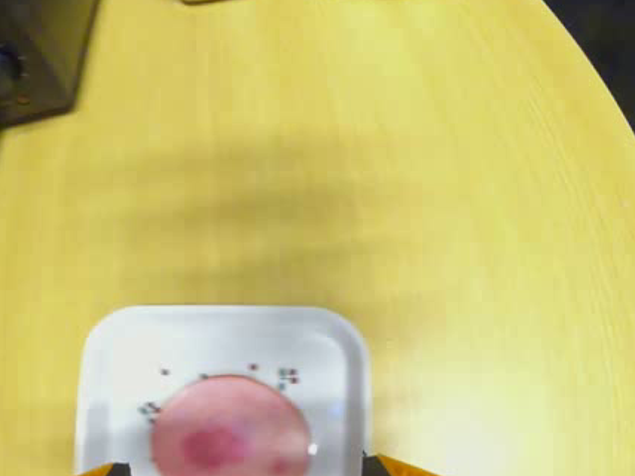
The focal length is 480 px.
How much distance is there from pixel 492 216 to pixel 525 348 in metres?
0.098

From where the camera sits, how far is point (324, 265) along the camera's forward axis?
288mm

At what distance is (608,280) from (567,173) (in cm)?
9.1

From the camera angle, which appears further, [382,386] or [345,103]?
[345,103]

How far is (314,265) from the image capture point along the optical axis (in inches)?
11.35

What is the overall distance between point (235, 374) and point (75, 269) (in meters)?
0.142

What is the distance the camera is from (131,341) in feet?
0.864

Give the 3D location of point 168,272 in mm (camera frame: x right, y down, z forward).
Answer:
(-93, 25, 291)

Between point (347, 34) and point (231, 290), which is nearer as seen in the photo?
point (231, 290)

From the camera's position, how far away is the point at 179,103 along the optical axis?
35.9 centimetres

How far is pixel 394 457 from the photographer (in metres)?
0.231

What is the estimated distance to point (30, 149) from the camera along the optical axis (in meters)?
0.350

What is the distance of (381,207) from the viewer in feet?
0.999

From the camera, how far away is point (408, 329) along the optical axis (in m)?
0.266

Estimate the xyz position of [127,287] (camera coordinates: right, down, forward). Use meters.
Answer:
(-0.121, 0.036, 0.287)

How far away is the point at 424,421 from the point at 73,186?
30.6 centimetres

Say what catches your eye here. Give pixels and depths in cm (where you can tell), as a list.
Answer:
- round wooden table [321, 165]: 32.2 cm
- white square plate [220, 433]

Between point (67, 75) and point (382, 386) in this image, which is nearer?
point (382, 386)
